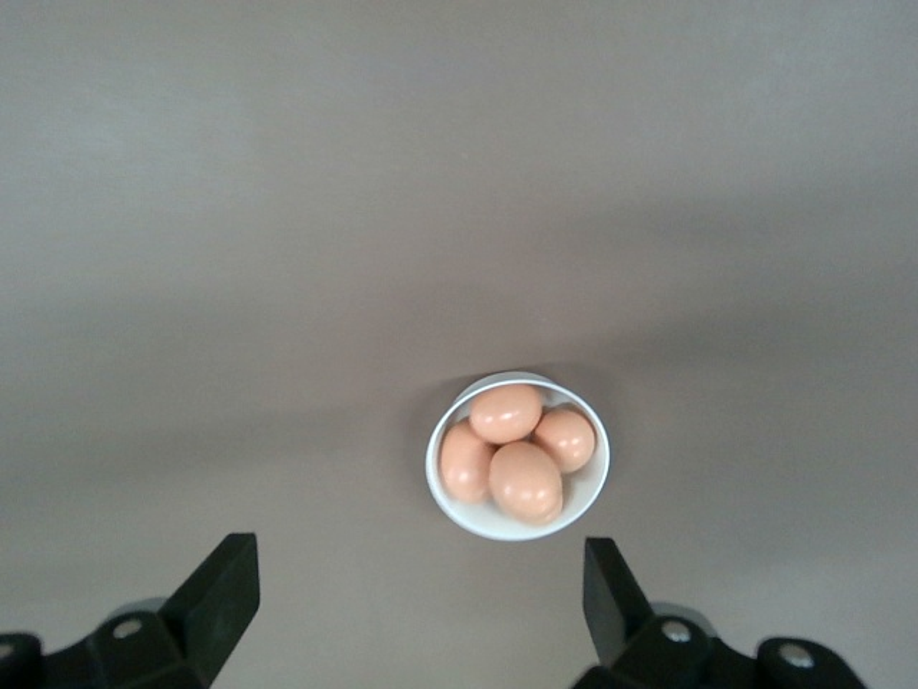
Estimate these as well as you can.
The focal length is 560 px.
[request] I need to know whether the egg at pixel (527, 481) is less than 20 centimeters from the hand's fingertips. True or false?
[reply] True
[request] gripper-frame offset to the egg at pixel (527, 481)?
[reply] 5.1 centimeters to the right, 3.9 centimeters down and 16.0 centimeters forward
